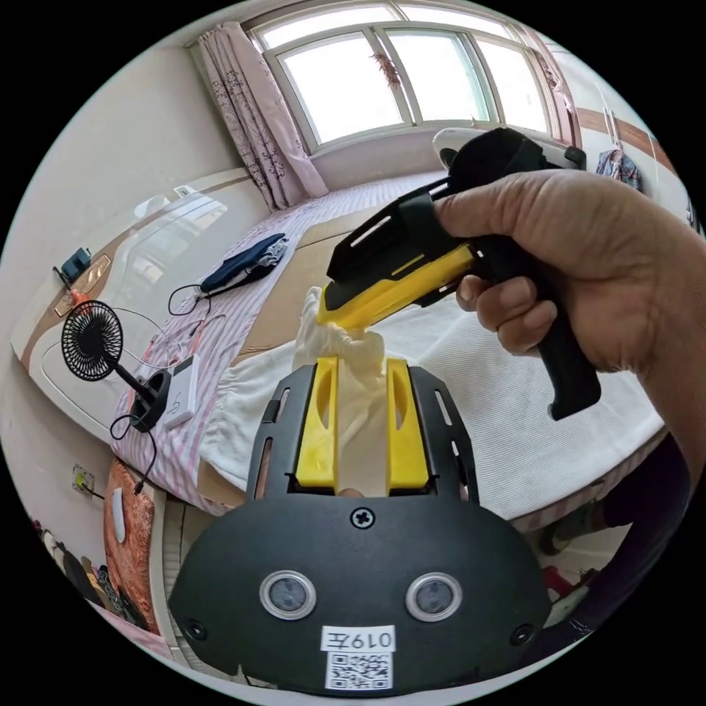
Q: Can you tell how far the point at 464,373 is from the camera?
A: 11.8 inches.
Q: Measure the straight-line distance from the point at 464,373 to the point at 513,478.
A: 6.7 inches.
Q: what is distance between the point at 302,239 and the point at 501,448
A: 48.3 inches.
